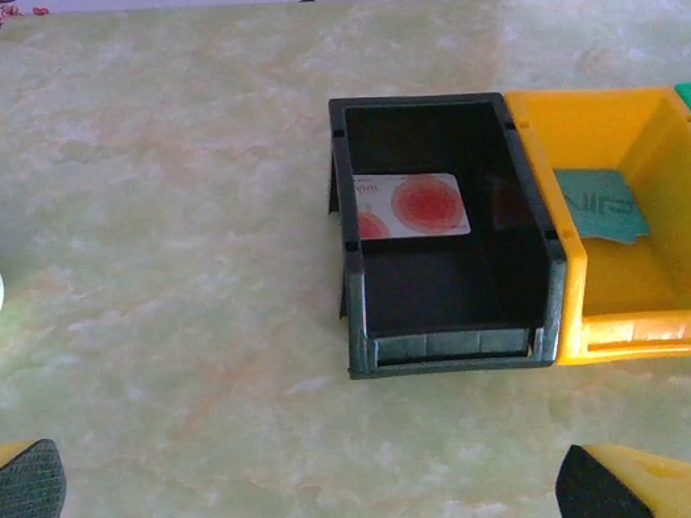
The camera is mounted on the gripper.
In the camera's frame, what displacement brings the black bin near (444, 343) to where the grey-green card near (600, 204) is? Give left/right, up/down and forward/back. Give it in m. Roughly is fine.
0.14 metres right, 0.09 metres up and 0.08 metres forward
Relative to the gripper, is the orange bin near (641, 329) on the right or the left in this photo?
right
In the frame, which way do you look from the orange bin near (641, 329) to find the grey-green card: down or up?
up
